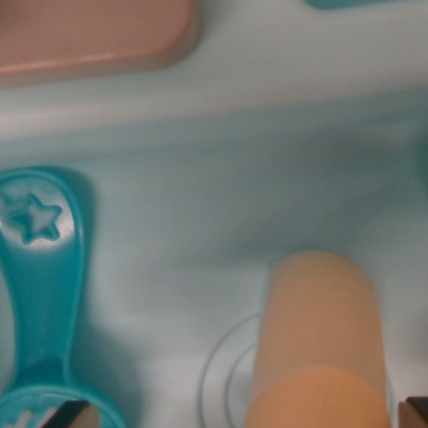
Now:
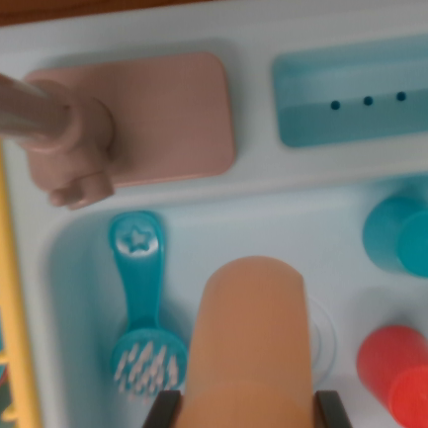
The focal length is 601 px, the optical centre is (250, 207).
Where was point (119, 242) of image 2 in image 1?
[3, 222]
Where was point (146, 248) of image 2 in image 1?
[54, 236]
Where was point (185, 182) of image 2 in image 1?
[88, 82]
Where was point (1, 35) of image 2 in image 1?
out of view
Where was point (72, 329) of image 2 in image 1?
out of view
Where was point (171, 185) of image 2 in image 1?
[58, 89]
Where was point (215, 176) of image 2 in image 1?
[157, 70]
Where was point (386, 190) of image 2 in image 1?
out of view
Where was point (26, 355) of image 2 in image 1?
out of view
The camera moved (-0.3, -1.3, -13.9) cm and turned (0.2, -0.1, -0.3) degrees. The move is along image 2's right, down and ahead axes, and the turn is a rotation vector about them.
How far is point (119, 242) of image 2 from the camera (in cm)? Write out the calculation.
In image 1: (3, 222)
Lens distortion: small
With the camera's turn undone = (3, 222) rotated by (-0.2, 0.1, 0.3) degrees = (4, 223)
Shift in x = 4 - 119 = -115 px
Pixels from centre = 4 - 250 = -246 px
Depth = (focal length × move right - pixels from centre × move ahead) / shift = (601 × (-0.3) - (-246) × (-13.9)) / (-115) = (-180.3 - 3419.4) / (-115) = -3599.7 / (-115) = 31.3 cm
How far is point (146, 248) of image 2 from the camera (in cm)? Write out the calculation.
In image 1: (54, 236)
Lens distortion: small
With the camera's turn undone = (54, 236) rotated by (-0.2, 0.1, 0.3) degrees = (55, 237)
Shift in x = 55 - 146 = -91 px
Pixels from centre = 55 - 250 = -195 px
Depth = (focal length × move right - pixels from centre × move ahead) / shift = (601 × (-0.3) - (-195) × (-13.9)) / (-91) = (-180.3 - 2710.5) / (-91) = -2890.8 / (-91) = 31.8 cm
